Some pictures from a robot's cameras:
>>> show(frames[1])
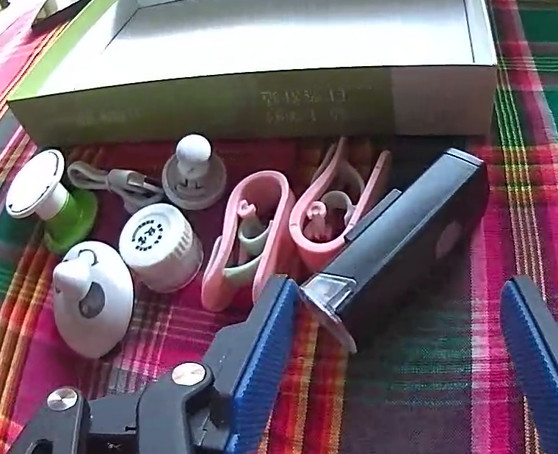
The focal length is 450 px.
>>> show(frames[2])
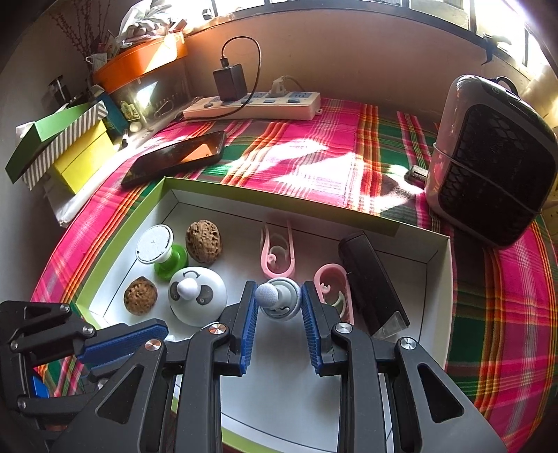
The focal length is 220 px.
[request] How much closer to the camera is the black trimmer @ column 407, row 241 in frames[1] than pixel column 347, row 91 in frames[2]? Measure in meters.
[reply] 0.229 meters
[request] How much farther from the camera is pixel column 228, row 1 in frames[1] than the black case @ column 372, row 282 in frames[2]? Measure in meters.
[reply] 0.167 meters
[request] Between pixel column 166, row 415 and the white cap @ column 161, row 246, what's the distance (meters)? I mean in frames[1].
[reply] 0.082 meters
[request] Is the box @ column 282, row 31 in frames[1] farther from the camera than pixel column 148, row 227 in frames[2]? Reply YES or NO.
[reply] YES
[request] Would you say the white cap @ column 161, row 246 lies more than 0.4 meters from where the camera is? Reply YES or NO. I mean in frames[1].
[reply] NO
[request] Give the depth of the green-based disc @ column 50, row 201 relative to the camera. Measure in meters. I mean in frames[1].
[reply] 0.172 meters
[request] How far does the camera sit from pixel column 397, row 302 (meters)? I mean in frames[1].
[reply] 0.124 meters
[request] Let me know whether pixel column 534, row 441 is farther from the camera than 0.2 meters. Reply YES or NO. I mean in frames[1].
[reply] NO
